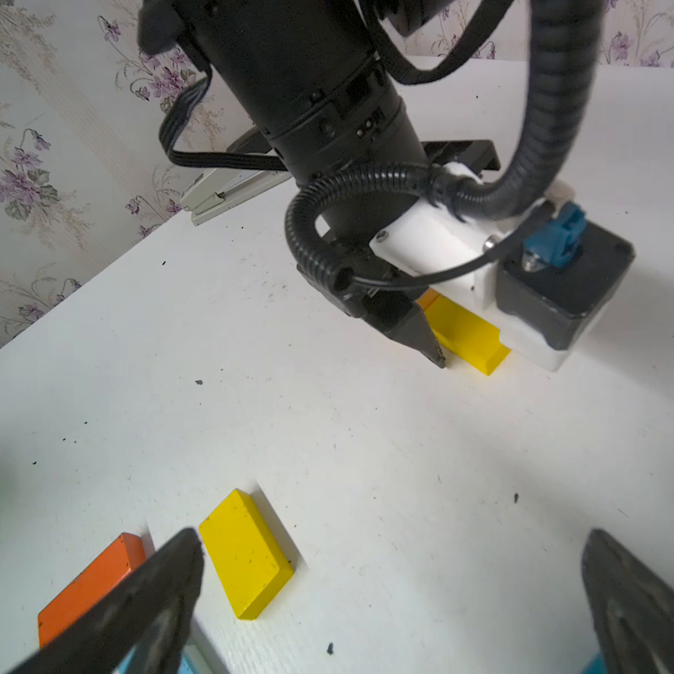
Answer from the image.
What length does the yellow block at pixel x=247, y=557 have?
End to end, the yellow block at pixel x=247, y=557 spans about 2.4 inches.

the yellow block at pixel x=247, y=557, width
Side to side, the width of the yellow block at pixel x=247, y=557 is about 1.4 inches.

